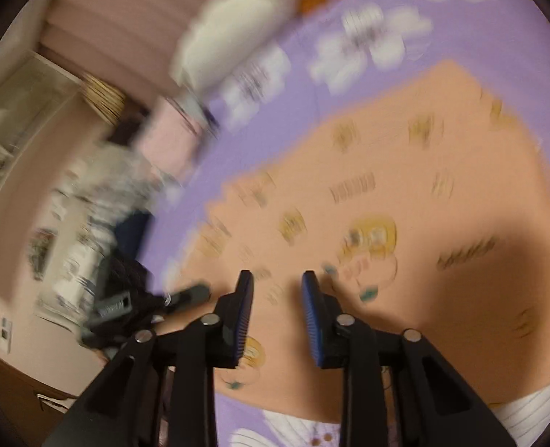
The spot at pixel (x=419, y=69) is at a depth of 15.0 centimeters.
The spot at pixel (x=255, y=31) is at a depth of 36.4 centimeters.
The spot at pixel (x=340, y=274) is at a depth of 13.8 centimeters.
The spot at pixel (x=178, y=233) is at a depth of 43.8 centimeters.
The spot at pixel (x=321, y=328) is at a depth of 7.9 centimeters.
